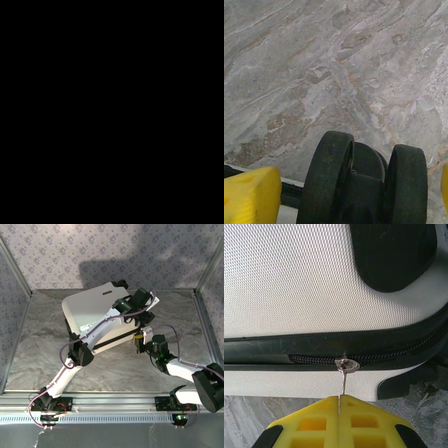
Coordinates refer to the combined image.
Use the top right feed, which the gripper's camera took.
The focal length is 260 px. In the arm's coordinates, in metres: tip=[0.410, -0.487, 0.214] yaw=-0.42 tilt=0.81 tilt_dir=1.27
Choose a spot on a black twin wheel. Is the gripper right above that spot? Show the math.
Black twin wheel: pixel (330, 181)
Spot straight below the gripper: (359, 179)
Gap right in the image: about -0.007 m
Gap up in the image: about -0.001 m
Image right, in the arm's axes = (cos(yaw), sin(yaw)) = (cos(-0.42), sin(-0.42)) = (0.913, -0.408)
Image up, in the arm's axes = (-sin(yaw), cos(yaw)) = (0.408, 0.913)
Move = gap right * image right + gap up * image up = -0.007 * (0.913, -0.408) + (-0.001) * (0.408, 0.913) = (-0.007, 0.002) m
Goal = tip + move = (0.410, -0.487) + (-0.007, 0.002) = (0.403, -0.485) m
Length of the move = sqrt((-0.007)^2 + 0.002^2) = 0.007 m
Lined up (within 0.02 m)? 0.007 < 0.02, so yes
